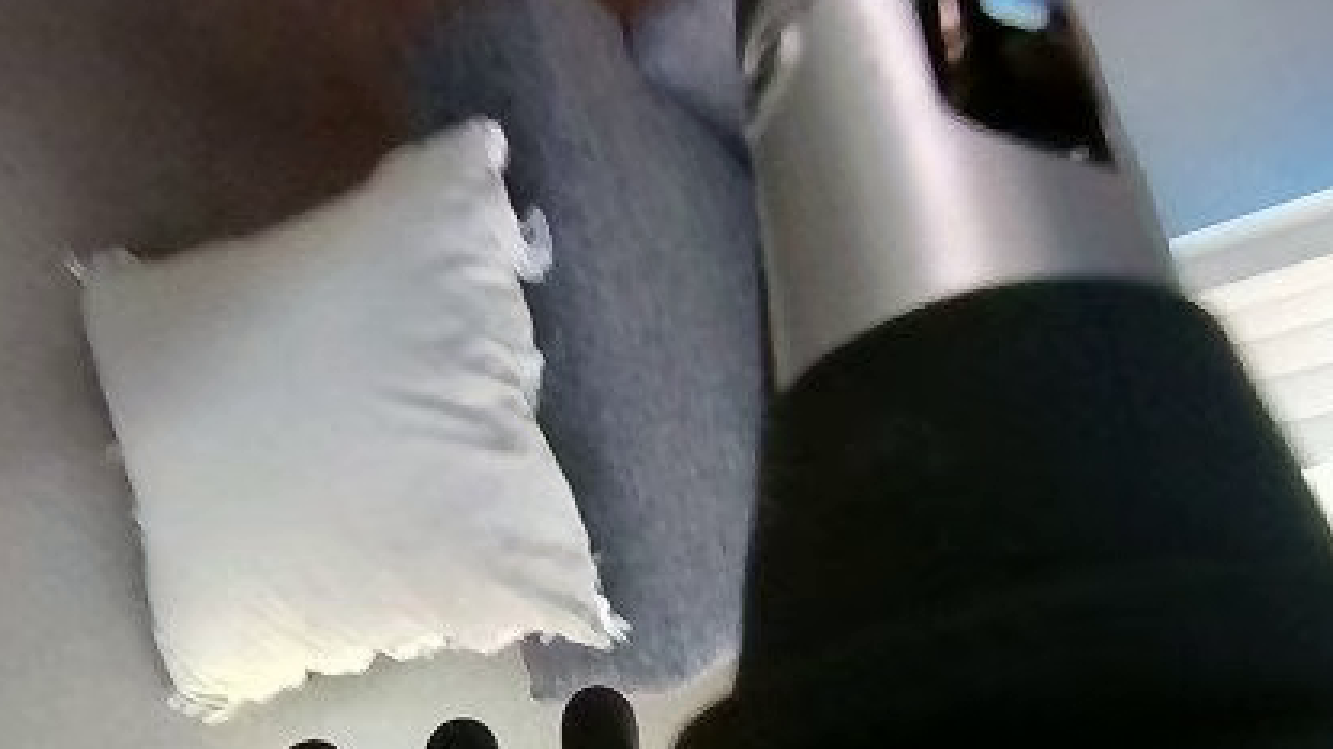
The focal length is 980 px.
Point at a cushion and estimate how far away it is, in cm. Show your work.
Pixel: (354, 496)
Endpoints: (293, 220), (395, 658)
Size in pixels = √((395 - 293)² + (658 - 220)²) = 450 px
True size ≈ 33.2 cm
Distance = focal length · true size / size in pixels = 980 · 33.2 / 450 = 72.3 cm
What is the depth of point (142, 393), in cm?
73.8
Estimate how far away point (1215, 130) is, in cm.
122.8
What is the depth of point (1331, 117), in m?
1.162
